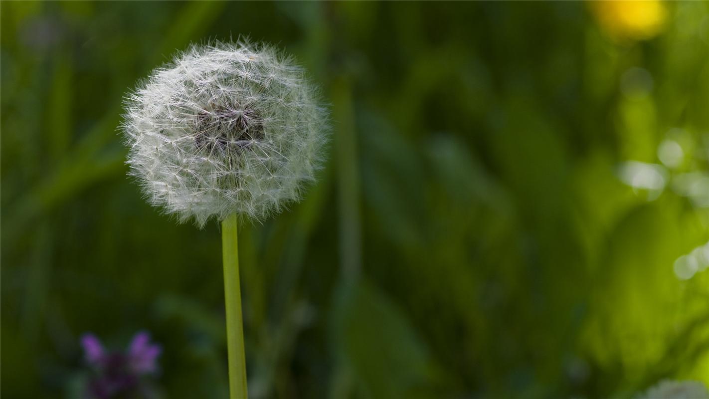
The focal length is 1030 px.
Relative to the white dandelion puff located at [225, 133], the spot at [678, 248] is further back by 19.2 cm.
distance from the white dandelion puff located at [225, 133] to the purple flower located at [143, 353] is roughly 11.6 cm
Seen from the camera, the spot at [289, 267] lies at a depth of 41.9 cm.
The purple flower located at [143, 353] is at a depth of 31.3 cm.
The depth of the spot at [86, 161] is 37.4 cm.
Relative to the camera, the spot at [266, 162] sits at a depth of 22.8 cm.
